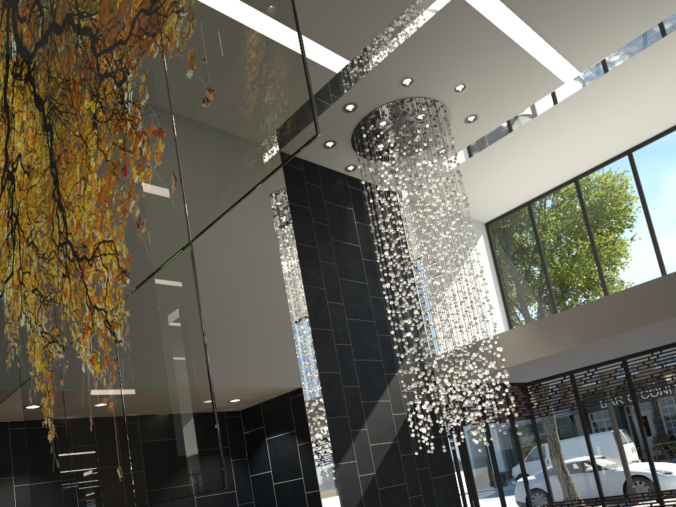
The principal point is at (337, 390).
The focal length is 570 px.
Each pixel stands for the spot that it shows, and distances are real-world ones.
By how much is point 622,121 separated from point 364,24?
15.0ft

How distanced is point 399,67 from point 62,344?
5.70 m

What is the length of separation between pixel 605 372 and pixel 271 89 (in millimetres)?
9303

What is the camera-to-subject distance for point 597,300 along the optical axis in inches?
278

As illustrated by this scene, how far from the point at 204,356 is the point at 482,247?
10.0m

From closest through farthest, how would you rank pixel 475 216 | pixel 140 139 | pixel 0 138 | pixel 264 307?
pixel 140 139 < pixel 0 138 < pixel 264 307 < pixel 475 216

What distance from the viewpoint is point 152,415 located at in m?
1.45

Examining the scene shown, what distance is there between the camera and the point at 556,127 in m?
7.95

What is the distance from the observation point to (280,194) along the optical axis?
282 inches

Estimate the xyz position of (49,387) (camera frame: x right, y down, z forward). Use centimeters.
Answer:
(-102, -1, 201)

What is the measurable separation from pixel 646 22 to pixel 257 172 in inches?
282

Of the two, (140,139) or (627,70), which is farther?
(627,70)

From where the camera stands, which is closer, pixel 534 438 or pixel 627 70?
pixel 627 70

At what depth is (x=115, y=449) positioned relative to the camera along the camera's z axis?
5.30 ft

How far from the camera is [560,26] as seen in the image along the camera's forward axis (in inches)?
238

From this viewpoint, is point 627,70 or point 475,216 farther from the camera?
point 475,216

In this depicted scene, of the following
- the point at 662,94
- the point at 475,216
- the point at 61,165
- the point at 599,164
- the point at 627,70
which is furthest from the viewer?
the point at 475,216

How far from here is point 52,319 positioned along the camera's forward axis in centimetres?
198

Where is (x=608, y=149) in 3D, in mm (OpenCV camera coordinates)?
(4204, -3735, 8831)

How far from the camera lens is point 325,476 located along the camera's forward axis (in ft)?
21.5

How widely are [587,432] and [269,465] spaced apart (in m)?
5.56

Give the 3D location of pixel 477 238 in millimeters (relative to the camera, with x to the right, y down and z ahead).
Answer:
(2562, -2782, 10445)

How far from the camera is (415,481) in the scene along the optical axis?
761 centimetres
